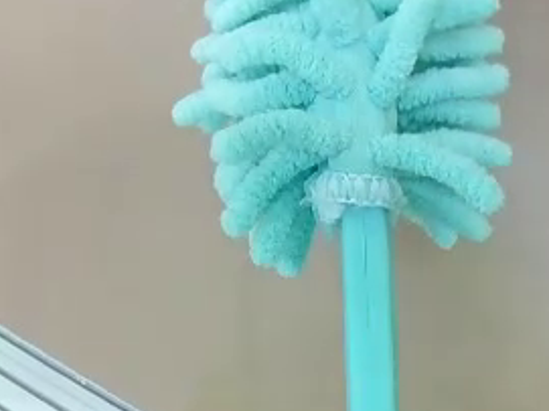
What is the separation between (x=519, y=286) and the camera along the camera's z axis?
33.6cm

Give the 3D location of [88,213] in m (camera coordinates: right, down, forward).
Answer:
(-0.101, 0.003, 0.391)

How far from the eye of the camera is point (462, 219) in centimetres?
13.5

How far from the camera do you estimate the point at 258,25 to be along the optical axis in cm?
13.0

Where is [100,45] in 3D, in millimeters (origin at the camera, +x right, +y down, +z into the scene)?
(-95, -89, 388)

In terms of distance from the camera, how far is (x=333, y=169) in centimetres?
12.7

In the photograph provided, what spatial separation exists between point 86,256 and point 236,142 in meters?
0.283

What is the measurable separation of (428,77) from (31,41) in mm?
323

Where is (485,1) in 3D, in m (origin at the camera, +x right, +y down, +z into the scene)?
(0.038, -0.039, 0.130)

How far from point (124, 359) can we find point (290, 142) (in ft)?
0.949

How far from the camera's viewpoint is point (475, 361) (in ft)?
1.121

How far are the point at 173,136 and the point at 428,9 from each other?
264mm

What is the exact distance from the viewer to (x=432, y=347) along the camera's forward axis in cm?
34.7

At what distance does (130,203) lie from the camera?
1.261ft

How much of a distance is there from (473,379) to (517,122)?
0.419 feet

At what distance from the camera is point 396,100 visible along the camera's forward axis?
128 millimetres

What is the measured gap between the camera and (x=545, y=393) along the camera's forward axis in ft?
1.093
